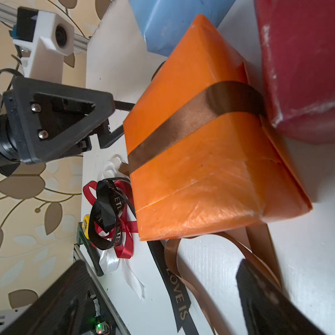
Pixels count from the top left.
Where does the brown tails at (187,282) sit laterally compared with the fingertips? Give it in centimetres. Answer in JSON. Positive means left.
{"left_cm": -3.4}
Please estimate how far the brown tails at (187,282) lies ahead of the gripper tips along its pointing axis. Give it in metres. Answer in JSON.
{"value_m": 0.086}
